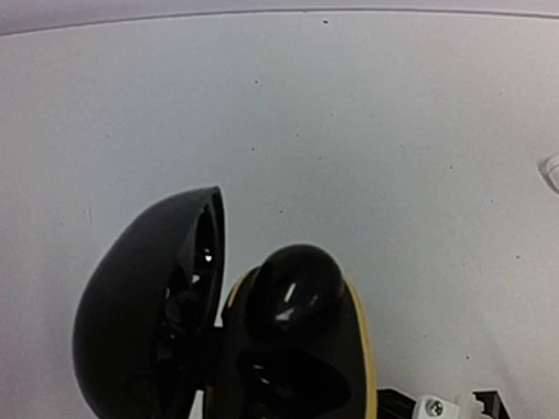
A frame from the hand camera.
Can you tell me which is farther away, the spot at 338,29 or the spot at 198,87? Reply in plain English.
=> the spot at 338,29
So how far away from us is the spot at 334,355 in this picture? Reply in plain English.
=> 78 mm, roughly.
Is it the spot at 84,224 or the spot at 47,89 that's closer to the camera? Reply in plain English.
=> The spot at 84,224, I think.
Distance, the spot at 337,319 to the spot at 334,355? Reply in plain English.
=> It's about 8 mm.
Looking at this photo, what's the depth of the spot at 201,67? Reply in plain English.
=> Looks like 499 mm.
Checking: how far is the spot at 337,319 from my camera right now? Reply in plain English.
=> It's roughly 85 mm from the lens.
